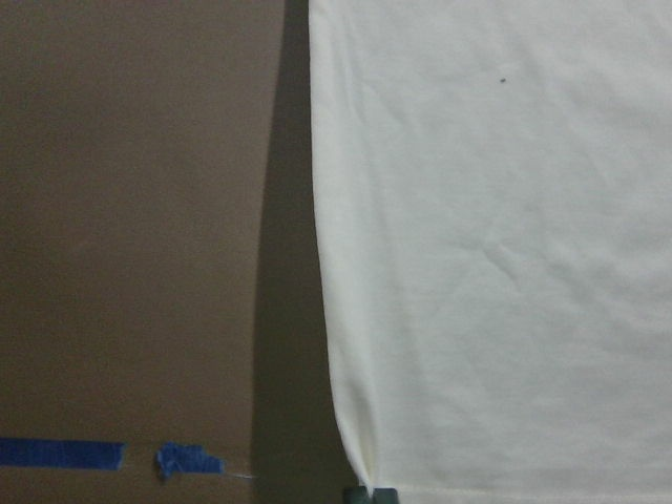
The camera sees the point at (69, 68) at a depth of 7.8 inches.
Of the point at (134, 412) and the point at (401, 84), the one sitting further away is the point at (401, 84).
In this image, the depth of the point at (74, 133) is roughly 7.7 inches.
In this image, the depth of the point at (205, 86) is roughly 8.1 inches.
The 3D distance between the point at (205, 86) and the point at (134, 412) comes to 5.3 inches.
